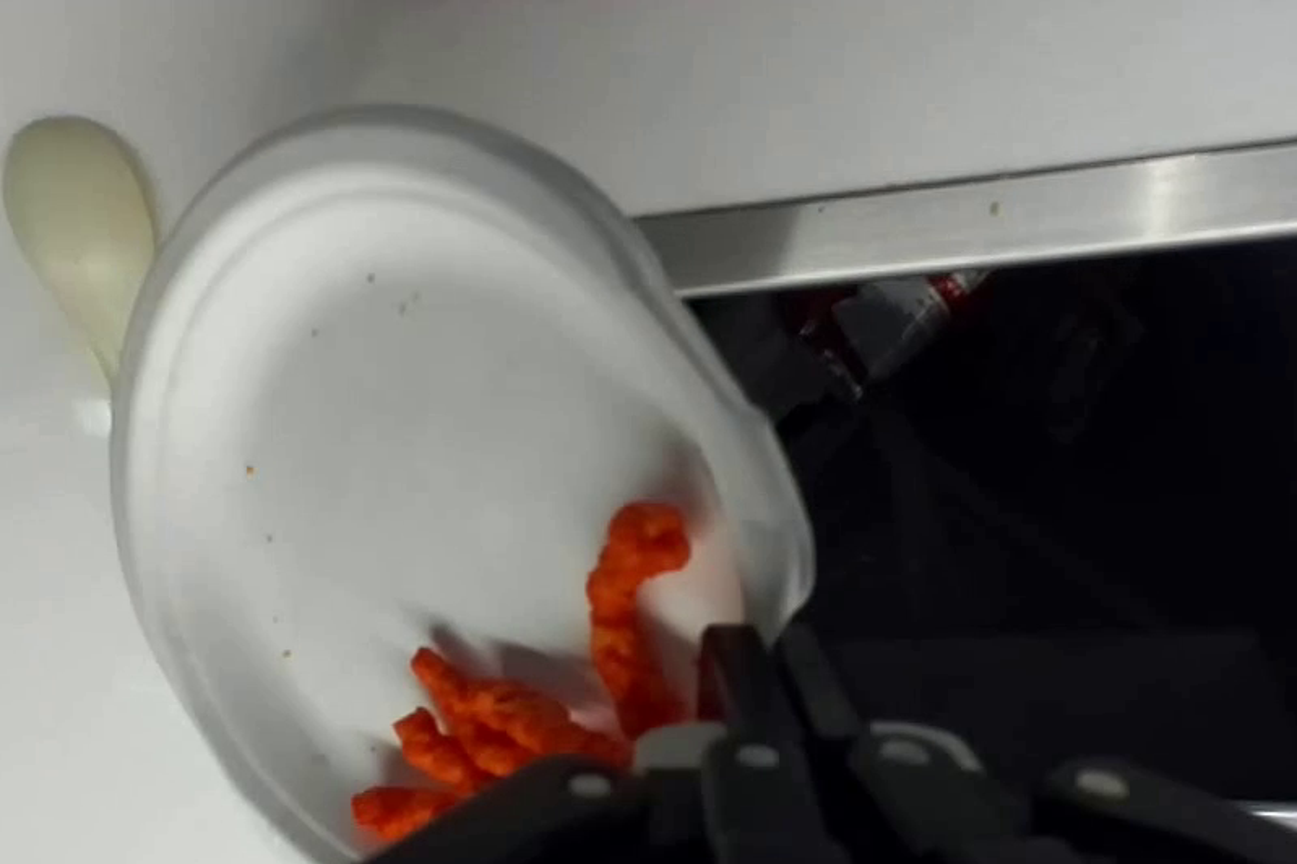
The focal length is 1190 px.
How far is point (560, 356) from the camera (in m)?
0.180
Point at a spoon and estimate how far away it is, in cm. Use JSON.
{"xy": [73, 184], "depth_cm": 26.8}
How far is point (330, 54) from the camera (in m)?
0.245
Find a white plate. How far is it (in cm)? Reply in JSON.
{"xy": [427, 379], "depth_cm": 19.2}
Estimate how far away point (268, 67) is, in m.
0.249
